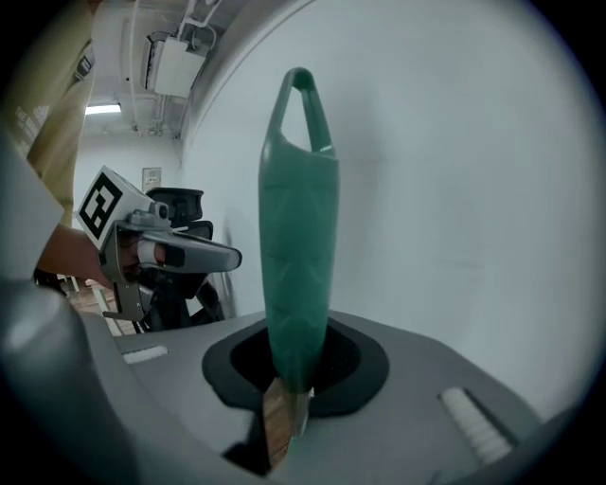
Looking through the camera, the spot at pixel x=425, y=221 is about 9.0 inches away.
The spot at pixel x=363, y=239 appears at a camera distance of 12.7 inches.
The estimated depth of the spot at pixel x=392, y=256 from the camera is 11.1 inches.
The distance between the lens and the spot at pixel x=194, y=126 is 57.6 inches.
